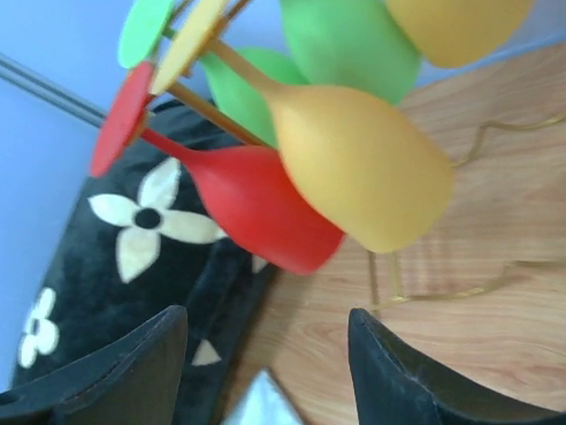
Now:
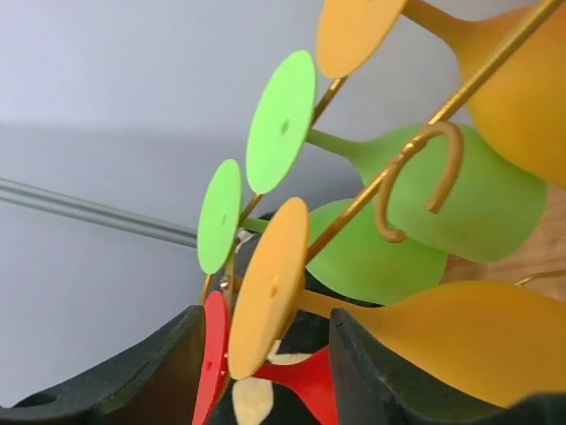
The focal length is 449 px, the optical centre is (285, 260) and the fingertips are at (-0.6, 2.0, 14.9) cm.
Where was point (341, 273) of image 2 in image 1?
[246, 105]
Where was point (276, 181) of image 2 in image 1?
out of view
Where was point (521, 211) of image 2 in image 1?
[398, 73]
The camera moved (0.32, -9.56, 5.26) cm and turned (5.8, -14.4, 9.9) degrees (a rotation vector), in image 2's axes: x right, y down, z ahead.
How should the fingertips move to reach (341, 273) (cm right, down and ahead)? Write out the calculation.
Match in image 1: (246, 105)
Lens distortion: small
With the camera's turn undone = (246, 105) rotated by (-5.8, 14.4, -9.9) degrees = (337, 153)
Disparity in y = 153 - 273 = -120 px
Pixels from centre = 153 - 260 = -107 px
Depth = (focal length × move down - pixels from centre × move ahead) / disparity = (449 × (-9.56) - (-107) × 5.26) / (-120) = (-4292.44 - (-562.82)) / (-120) = -3729.62 / (-120) = 31.1 cm
Right of the camera = (x - centre x) × depth / focal length = (341 - 285) × 31.1 / 449 = 3.9 cm
Down from the camera = (y - centre y) × depth / focal length = (273 - 260) × 31.1 / 449 = 0.9 cm
From the fingertips = (right, down, depth) - fingertips = (3.9, 0.9, 31.1) - (-0.6, 2.0, 14.9) = (4.5, -1.1, 16.2) cm
Between the fingers? no
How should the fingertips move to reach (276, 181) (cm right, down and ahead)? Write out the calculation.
Match in image 1: out of view, so can't triangulate
Depth ≈ 22.0 cm
Right of the camera = (x - centre x) × depth / focal length = (276 - 285) × 22.0 / 449 = -0.4 cm
Down from the camera = (y - centre y) × depth / focal length = (181 - 260) × 22.0 / 449 = -3.9 cm
From the fingertips = (right, down, depth) - fingertips = (-0.4, -3.9, 22.0) - (-0.6, 2.0, 14.9) = (0.2, -5.9, 7.1) cm
Between the fingers? no
